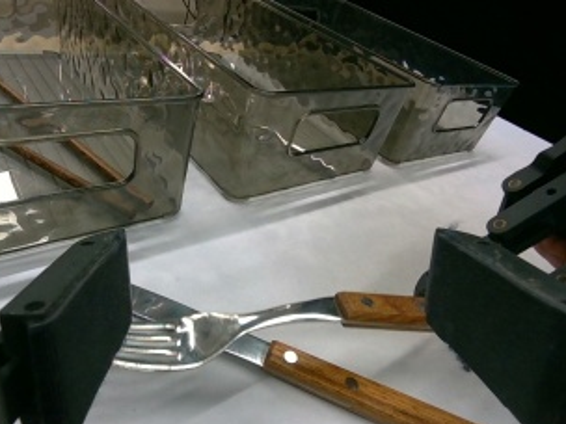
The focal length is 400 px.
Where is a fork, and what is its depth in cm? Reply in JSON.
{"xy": [172, 344], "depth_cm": 16.1}
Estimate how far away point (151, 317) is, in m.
0.176
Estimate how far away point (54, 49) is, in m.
0.382
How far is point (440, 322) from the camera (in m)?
0.091
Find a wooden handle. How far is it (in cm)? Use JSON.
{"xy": [408, 415], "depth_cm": 16.2}
